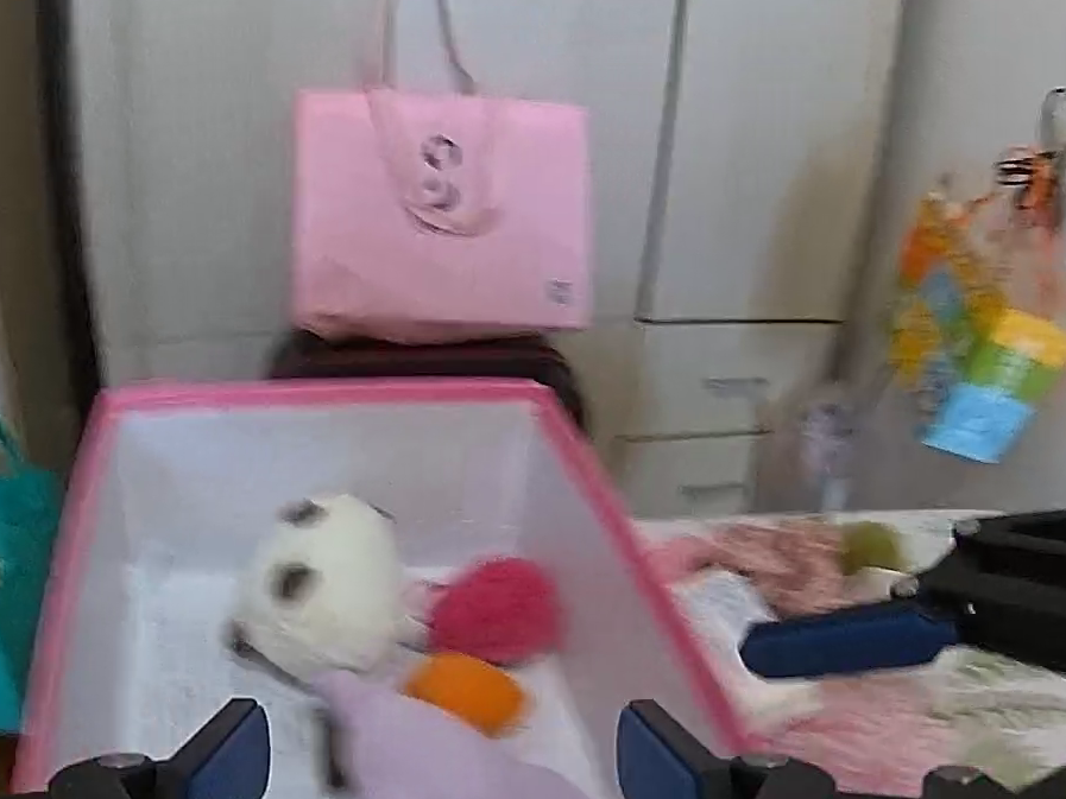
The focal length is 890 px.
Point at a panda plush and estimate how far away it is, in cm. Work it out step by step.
Pixel: (321, 595)
Edges: (289, 675), (372, 507)
Apparent span = √((372 - 289)² + (675 - 507)²) = 187 px
Physical span ≈ 8.1 cm
Distance from the camera = focal length · physical span / apparent span = 890 · 8.1 / 187 = 38.6 cm
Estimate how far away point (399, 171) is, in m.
0.893
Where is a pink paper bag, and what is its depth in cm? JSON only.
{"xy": [440, 214], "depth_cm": 90.5}
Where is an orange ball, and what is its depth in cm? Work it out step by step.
Pixel: (447, 680)
Edges: (421, 665), (522, 716)
Apparent span = √((522 - 421)² + (716 - 665)²) = 113 px
Physical span ≈ 4.7 cm
Distance from the camera = focal length · physical span / apparent span = 890 · 4.7 / 113 = 37.0 cm
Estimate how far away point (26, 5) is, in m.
0.992
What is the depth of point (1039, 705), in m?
0.402
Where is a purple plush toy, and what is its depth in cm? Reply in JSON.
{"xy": [447, 793], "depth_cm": 28.0}
